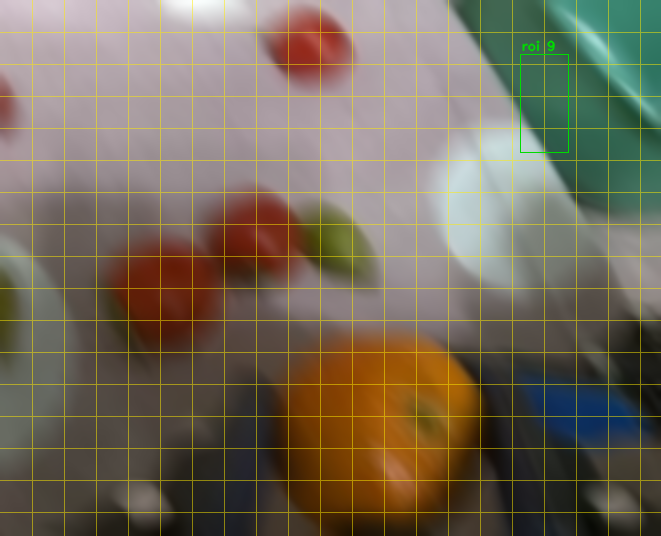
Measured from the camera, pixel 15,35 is 7.5 inches away.
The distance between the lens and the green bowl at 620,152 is 9.1 inches.
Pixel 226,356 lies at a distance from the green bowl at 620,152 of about 7.2 inches.
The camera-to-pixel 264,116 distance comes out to 8.8 inches.
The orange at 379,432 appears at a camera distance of 3.9 inches.
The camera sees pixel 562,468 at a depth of 3.4 inches.
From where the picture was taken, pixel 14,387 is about 5.6 inches away.
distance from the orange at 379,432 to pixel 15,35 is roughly 7.7 inches
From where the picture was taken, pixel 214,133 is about 8.3 inches away.
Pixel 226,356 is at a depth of 6.8 inches.
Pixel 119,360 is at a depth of 6.3 inches.
